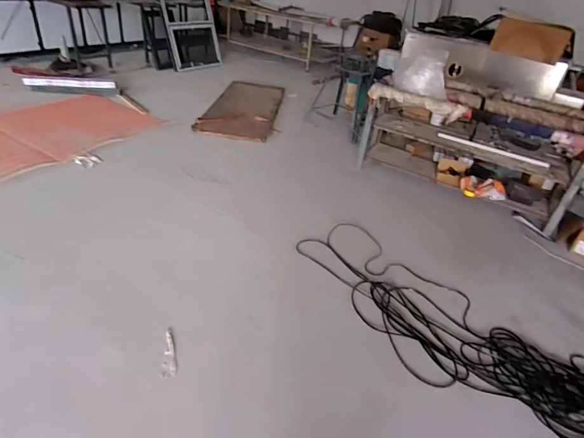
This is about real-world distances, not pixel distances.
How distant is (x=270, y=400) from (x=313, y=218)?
4.798 ft

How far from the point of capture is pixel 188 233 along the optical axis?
260.8cm

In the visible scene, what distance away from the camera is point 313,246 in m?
2.470

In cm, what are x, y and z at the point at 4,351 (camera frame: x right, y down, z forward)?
(-130.8, 60.3, 172.5)

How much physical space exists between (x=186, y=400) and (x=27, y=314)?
101.8 centimetres

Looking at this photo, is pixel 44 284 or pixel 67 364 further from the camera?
pixel 44 284

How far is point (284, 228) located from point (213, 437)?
1480mm

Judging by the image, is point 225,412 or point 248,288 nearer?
point 225,412

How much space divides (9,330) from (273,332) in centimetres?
125.1

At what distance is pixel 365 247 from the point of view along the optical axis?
2490mm

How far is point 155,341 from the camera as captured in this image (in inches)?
70.99

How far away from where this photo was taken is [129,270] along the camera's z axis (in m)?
2.302

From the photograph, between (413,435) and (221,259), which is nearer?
(413,435)

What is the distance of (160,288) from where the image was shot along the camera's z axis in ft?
7.182

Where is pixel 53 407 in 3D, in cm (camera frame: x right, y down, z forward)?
(-92.7, 73.2, 147.0)

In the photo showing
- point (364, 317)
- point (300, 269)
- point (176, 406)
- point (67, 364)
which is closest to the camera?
point (176, 406)

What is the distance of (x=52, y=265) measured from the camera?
217.4 centimetres

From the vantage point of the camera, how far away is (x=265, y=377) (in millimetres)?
1622

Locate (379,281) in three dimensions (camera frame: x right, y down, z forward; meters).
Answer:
(0.511, 0.366, 2.221)

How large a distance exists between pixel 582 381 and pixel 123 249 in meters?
2.579

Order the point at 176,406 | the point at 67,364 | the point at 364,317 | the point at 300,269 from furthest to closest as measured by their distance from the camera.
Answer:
the point at 300,269, the point at 364,317, the point at 67,364, the point at 176,406

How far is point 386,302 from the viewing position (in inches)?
82.91

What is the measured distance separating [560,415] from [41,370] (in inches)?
89.49
